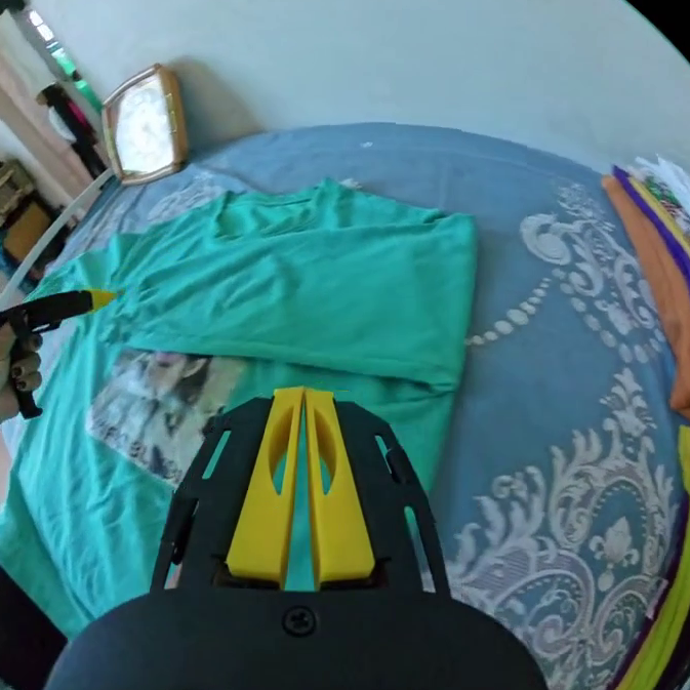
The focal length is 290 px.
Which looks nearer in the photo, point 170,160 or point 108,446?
point 108,446

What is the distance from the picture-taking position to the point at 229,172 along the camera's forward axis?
0.780 metres

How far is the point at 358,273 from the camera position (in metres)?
0.451

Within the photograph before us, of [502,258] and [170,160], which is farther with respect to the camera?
[170,160]

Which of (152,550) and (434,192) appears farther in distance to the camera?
(434,192)

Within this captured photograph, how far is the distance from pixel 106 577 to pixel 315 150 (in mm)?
1081

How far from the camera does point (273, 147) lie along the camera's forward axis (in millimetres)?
819

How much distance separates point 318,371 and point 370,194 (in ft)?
1.348

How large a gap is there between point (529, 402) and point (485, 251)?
0.266m

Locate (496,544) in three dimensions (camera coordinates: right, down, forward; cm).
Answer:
(17.2, 20.0, 23.7)

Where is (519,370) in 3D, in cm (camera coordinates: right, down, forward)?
(23.1, 2.4, 34.5)

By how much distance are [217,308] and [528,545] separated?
56.0 centimetres

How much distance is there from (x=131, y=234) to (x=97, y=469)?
2.289 feet

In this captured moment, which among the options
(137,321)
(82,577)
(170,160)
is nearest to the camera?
(82,577)

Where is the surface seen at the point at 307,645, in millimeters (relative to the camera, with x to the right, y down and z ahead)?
(-5, 52, 32)

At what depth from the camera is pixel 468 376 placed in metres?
0.350

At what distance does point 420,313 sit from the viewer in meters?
0.397

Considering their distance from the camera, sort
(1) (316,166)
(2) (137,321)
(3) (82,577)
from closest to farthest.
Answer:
(3) (82,577) → (2) (137,321) → (1) (316,166)

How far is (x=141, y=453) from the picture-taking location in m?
0.354

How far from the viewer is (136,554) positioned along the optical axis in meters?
0.261

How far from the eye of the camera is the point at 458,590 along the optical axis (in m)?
0.216

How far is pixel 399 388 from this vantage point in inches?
13.69

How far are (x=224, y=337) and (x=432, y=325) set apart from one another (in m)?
0.311
